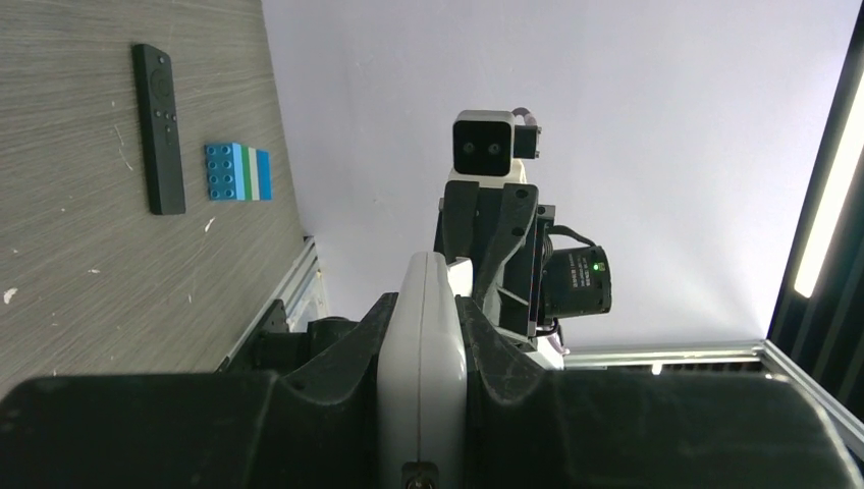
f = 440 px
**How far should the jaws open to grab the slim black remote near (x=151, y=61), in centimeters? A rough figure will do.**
About 3 centimeters

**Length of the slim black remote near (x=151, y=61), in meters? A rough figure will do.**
About 0.15 meters

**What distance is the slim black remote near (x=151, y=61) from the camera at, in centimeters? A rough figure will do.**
About 39 centimeters

